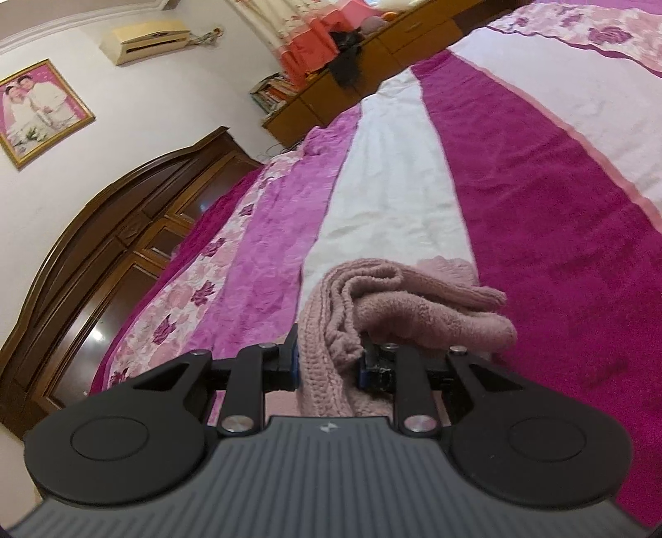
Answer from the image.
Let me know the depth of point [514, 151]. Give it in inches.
approx. 13.4 inches
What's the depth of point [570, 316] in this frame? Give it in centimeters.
approx. 18.2 centimeters
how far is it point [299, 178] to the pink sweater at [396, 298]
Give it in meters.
approx. 0.996 meters
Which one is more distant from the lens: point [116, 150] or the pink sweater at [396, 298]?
point [116, 150]
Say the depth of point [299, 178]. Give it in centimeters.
approx. 107.5 centimeters
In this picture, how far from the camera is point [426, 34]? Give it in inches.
approx. 65.1 inches
